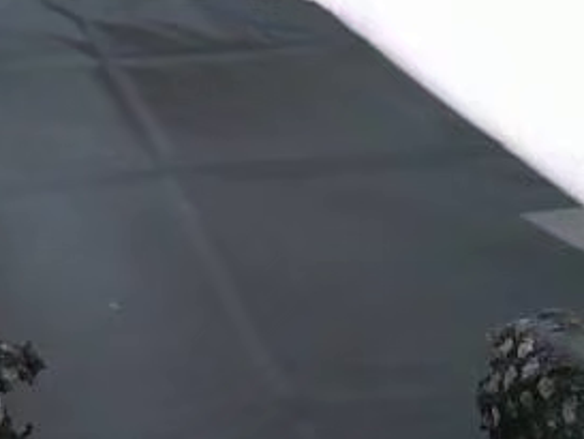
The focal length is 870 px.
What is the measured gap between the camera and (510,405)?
95 millimetres

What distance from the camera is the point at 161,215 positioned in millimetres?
443

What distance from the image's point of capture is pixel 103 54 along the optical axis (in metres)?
0.687

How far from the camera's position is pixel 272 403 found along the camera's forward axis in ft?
0.995

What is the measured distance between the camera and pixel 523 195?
0.475m

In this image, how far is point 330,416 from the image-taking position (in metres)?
0.299

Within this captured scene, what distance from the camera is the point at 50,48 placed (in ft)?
2.286

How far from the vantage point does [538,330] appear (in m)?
0.094
